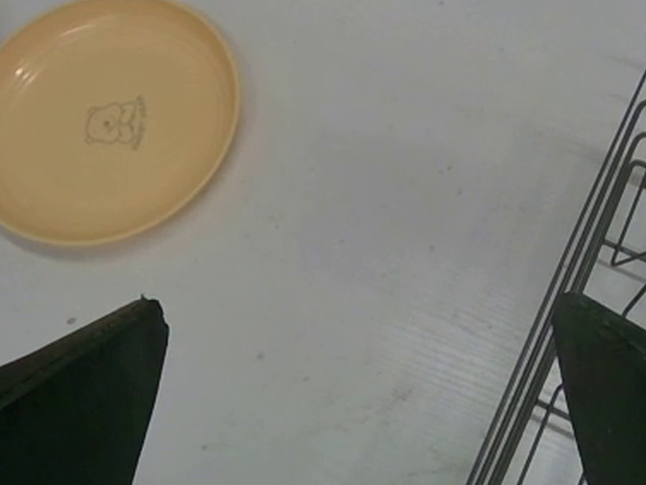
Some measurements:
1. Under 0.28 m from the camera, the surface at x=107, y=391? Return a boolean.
true
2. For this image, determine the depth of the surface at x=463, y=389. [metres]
0.410 m
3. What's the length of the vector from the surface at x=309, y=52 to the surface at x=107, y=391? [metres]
0.416 m
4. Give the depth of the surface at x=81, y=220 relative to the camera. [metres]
0.472 m
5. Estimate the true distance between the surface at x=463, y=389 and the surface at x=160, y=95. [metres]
0.297 m
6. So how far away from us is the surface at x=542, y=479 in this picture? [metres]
0.388 m
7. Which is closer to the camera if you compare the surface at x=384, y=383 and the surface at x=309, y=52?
the surface at x=384, y=383
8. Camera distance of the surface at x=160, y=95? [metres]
0.499 m
